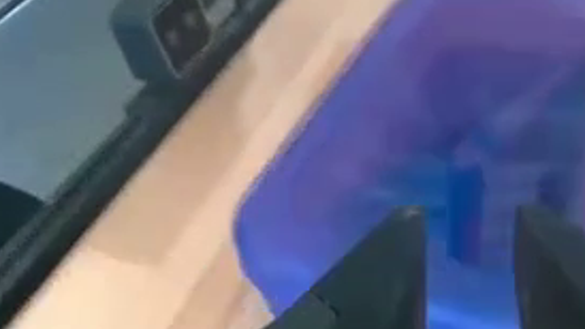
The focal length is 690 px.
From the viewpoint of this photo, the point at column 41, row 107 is 195.8 cm away.
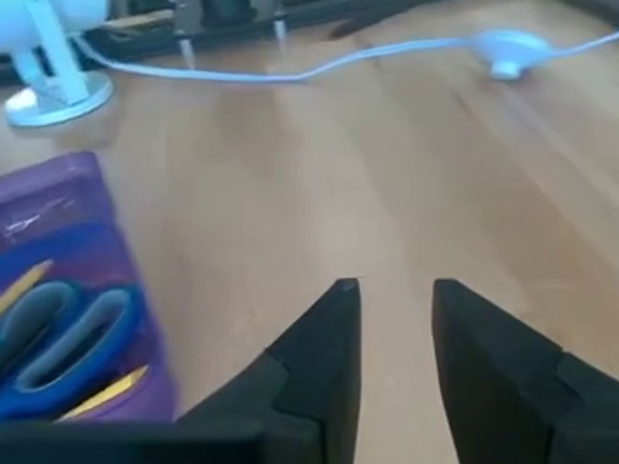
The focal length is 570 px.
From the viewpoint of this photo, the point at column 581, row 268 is 28.6 cm away.
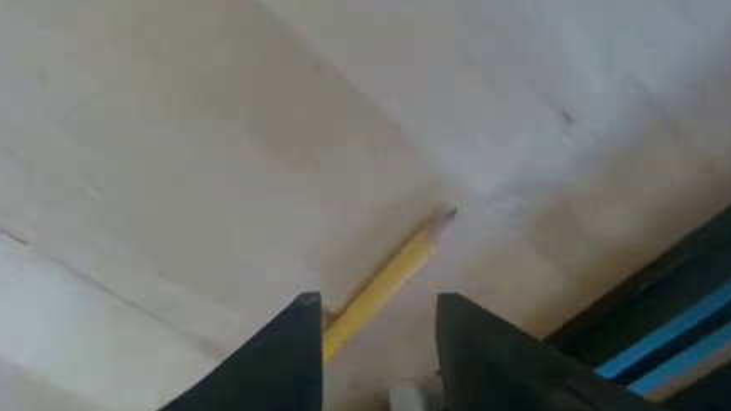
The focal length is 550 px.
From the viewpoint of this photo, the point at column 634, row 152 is 15.1 cm away.
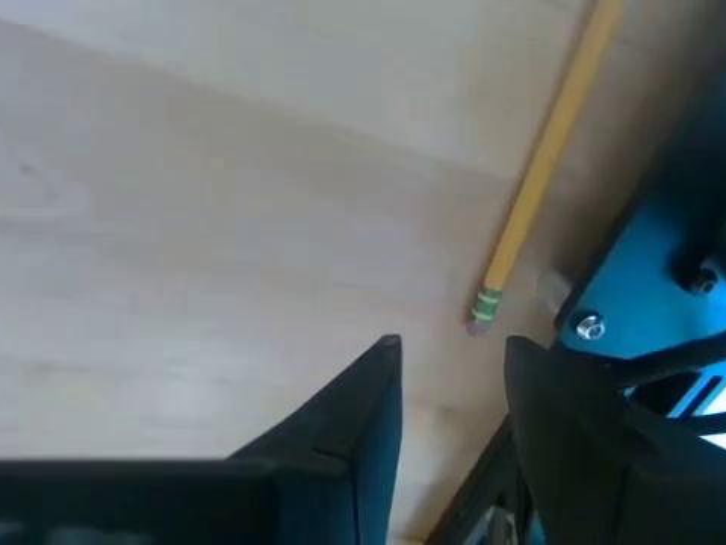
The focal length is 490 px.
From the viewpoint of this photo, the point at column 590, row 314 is 15.1 cm away.
